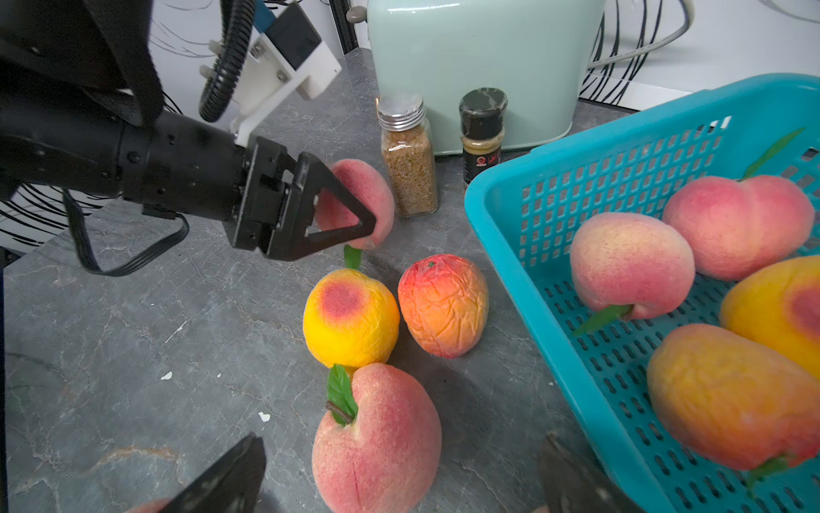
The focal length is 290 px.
**A cursor meant for the ribbed metal lid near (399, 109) was placed on the green leaf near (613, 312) by mistake. Which direction, as seen in this photo, corrects it: right or left?
(1) left
(2) right**
1

**If the basket near (616, 168) were pushed a little toward the right edge of the frame, would it get farther from the centre?
(1) no
(2) yes**
2

**Which side, right or left, should the arm veer to avoid clipping the green leaf?
(1) right
(2) left**
2

**If you stood in front of the camera facing into its lens, which hand would be on the side of the basket near (616, 168): left or right?
(1) left
(2) right**
1

